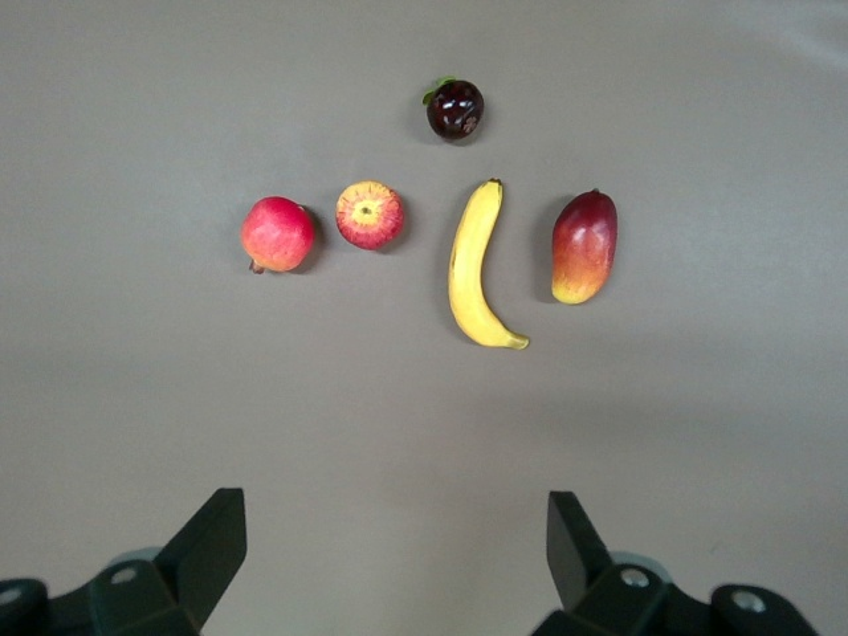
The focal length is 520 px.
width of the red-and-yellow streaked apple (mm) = 70
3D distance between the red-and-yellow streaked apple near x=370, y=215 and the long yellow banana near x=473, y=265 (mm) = 123
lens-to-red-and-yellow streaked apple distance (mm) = 530
